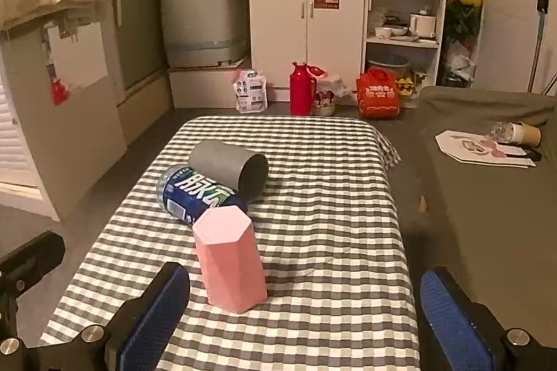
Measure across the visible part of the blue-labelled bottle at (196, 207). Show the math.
True span ≈ 5.8 cm
Endpoints: (188, 223), (211, 180)
Apparent span = √((211 − 188)² + (223 − 180)²) = 49 px
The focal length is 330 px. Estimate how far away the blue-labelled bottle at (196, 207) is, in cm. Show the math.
Depth = focal length × true span ÷ apparent span = 330 × 5.8 ÷ 49 = 39.1 cm
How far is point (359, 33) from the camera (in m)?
1.802
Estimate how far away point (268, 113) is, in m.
1.958
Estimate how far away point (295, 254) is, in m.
0.372
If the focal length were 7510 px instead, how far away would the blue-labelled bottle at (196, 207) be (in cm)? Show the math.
Depth = focal length × true span ÷ apparent span = 7510 × 5.8 ÷ 49 = 888.9 cm
